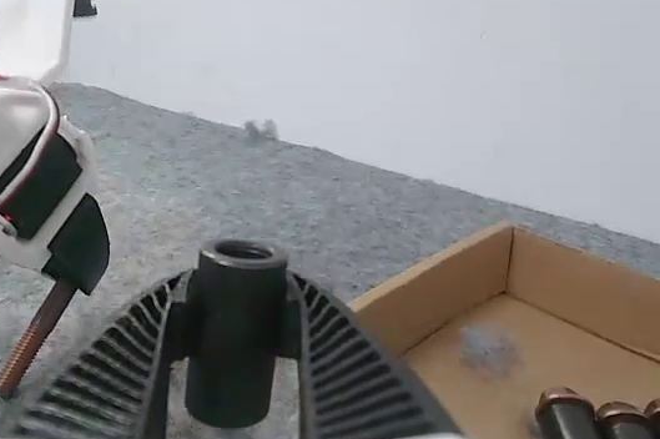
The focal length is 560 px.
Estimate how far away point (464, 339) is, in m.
0.263
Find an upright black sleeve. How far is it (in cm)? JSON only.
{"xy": [233, 333], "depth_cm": 11.5}
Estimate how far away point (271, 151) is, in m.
0.510
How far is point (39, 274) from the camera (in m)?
0.305
